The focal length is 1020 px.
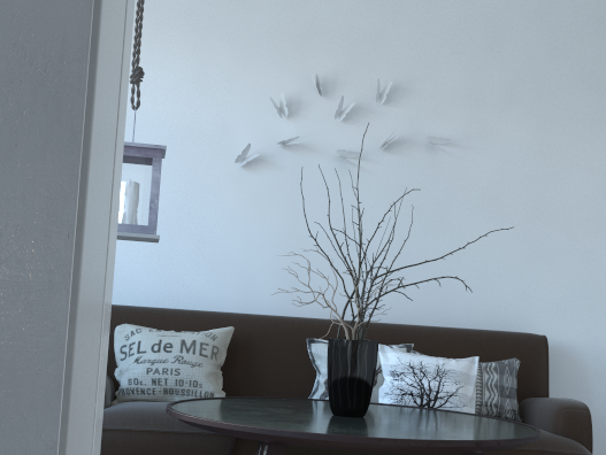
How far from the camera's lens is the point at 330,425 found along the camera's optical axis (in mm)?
3202

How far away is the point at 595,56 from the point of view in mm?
5117

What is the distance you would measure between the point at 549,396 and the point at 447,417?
1.11 m

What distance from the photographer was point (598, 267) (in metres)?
5.03

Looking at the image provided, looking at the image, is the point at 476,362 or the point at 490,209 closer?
the point at 476,362

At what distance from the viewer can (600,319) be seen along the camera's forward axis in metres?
5.01

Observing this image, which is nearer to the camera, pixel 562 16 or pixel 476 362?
pixel 476 362

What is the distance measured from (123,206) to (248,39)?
173 centimetres

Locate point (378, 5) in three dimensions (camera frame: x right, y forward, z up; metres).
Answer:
(0.37, 5.02, 1.08)

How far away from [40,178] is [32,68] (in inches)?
3.3

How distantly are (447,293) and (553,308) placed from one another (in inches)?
21.3

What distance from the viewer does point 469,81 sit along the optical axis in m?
5.04

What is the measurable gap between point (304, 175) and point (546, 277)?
4.27 ft

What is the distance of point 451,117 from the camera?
502cm

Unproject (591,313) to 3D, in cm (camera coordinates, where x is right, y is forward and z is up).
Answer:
(143, 501, -43)

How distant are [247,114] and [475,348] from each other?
60.9 inches

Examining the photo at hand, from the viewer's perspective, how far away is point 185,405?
359 cm

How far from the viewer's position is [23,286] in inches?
30.0

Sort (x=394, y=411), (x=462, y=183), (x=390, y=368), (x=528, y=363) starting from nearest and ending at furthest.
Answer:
(x=394, y=411) < (x=390, y=368) < (x=528, y=363) < (x=462, y=183)

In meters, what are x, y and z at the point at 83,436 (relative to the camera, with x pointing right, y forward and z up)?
(-0.21, 0.96, -0.20)

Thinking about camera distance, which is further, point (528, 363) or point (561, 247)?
point (561, 247)

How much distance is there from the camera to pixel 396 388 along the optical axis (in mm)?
4298

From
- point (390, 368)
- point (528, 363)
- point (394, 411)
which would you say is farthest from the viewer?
point (528, 363)
